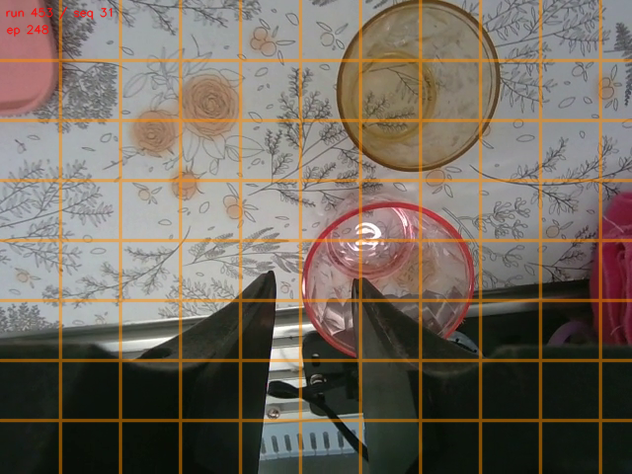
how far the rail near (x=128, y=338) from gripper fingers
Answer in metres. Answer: roughly 0.219 meters
